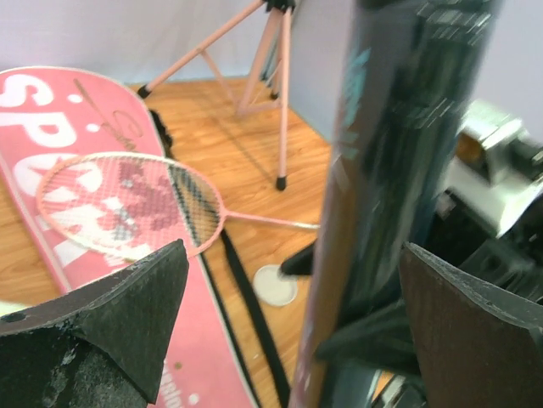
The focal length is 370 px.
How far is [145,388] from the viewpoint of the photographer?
0.360 feet

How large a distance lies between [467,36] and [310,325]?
180 millimetres

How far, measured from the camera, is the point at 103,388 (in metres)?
0.086

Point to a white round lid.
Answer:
[277,285]

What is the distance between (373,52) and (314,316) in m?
0.156

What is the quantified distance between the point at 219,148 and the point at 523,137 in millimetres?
573

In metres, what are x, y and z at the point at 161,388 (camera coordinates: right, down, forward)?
(-0.111, 0.188, 0.377)

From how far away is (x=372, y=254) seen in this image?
0.630 ft

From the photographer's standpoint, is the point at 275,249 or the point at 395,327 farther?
the point at 275,249

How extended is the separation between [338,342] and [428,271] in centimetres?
11.0

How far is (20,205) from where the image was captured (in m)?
0.470

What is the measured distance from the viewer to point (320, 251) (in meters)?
0.216

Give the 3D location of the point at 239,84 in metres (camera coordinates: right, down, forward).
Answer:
(-0.077, -0.295, 0.917)

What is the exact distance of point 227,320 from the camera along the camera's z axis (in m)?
0.459

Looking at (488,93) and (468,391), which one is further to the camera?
(488,93)

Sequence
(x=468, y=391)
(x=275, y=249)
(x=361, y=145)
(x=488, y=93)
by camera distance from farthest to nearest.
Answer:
(x=488, y=93), (x=275, y=249), (x=361, y=145), (x=468, y=391)

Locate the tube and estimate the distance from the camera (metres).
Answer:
[388,170], 0.170 metres

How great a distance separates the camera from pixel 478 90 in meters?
0.684

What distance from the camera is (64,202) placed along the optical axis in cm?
49.7
